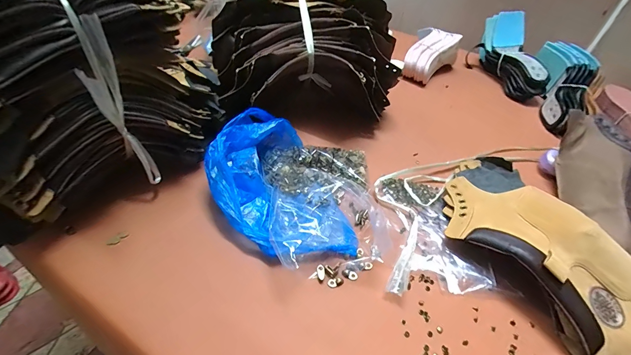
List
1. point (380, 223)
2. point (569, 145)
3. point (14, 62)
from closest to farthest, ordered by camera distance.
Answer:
point (14, 62) < point (380, 223) < point (569, 145)

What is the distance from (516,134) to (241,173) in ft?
1.988

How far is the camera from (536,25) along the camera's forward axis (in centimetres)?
77.0

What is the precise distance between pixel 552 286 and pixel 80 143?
0.542 meters

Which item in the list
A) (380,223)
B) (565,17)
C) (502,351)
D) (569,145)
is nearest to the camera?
(502,351)

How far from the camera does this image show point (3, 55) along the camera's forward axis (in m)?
0.242

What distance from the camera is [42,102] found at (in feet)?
0.989

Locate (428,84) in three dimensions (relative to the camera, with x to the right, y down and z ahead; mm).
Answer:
(265, -218, 699)

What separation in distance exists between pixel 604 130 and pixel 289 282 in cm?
54.6

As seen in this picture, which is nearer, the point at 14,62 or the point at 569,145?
the point at 14,62

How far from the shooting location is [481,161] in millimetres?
498

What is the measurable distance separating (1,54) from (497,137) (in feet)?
2.571

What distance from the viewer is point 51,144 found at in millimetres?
325

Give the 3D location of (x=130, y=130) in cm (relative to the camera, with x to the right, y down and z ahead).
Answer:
(-23.3, -5.9, 37.7)

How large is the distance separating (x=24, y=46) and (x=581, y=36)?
1.089 m

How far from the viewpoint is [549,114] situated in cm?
60.4

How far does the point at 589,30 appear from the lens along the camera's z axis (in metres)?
0.754

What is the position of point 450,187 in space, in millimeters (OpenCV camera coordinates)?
(203, 15, 448)

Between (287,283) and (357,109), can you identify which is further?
(357,109)

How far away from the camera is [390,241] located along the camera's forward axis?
384mm

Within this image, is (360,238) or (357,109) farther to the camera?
(357,109)

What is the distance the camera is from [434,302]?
33.6 centimetres

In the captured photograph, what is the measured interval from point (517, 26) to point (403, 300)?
0.752 metres
